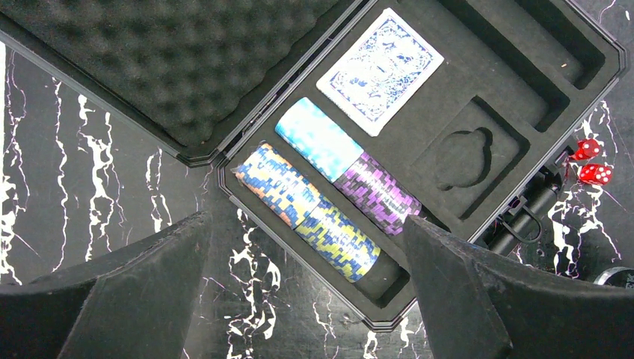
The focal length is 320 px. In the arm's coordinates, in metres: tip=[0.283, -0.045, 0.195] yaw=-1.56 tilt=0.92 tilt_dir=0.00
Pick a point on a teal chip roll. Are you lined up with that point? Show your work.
Teal chip roll: at (315, 136)
Going straight down, the gripper lands at: (305, 210)
Error right in the picture ≈ 0.009 m
Error up in the picture ≈ 0.060 m
Picture right, in the arm's axes = (cos(yaw), sin(yaw)) = (cos(-1.56), sin(-1.56)) = (0.011, -1.000)
Picture up, in the arm's axes = (-sin(yaw), cos(yaw)) = (1.000, 0.011)
Move = error right × picture right + error up × picture up = 0.009 × (0.011, -1.000) + 0.060 × (1.000, 0.011) = (0.060, -0.008) m
New position = tip + move = (0.283, -0.045) + (0.060, -0.008) = (0.343, -0.053) m
Distance to move = √(0.060² + (-0.008)²) = 0.061 m
Lined up (within 0.02 m)? 0.061 ≥ 0.02, so no
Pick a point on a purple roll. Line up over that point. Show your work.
Purple roll: at (366, 183)
Going straight down, the gripper lands at: (305, 210)
Error right in the picture ≈ 0.049 m
Error up in the picture ≈ 0.021 m
Picture right, in the arm's axes = (cos(yaw), sin(yaw)) = (cos(-1.56), sin(-1.56)) = (0.011, -1.000)
Picture up, in the arm's axes = (-sin(yaw), cos(yaw)) = (1.000, 0.011)
Move = error right × picture right + error up × picture up = 0.049 × (0.011, -1.000) + 0.021 × (1.000, 0.011) = (0.022, -0.049) m
New position = tip + move = (0.283, -0.045) + (0.022, -0.049) = (0.305, -0.094) m
Distance to move = √(0.022² + (-0.049)²) = 0.054 m
Already lined up (within 0.02 m)? 0.054 ≥ 0.02, so no
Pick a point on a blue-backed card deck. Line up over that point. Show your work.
Blue-backed card deck: at (390, 61)
Going straight down, the gripper lands at: (305, 210)
Error right in the picture ≈ 0.071 m
Error up in the picture ≈ 0.124 m
Picture right, in the arm's axes = (cos(yaw), sin(yaw)) = (cos(-1.56), sin(-1.56)) = (0.011, -1.000)
Picture up, in the arm's axes = (-sin(yaw), cos(yaw)) = (1.000, 0.011)
Move = error right × picture right + error up × picture up = 0.071 × (0.011, -1.000) + 0.124 × (1.000, 0.011) = (0.125, -0.070) m
New position = tip + move = (0.283, -0.045) + (0.125, -0.070) = (0.408, -0.115) m
Distance to move = √(0.125² + (-0.070)²) = 0.143 m
Already lined up (within 0.02 m)? 0.143 ≥ 0.02, so no
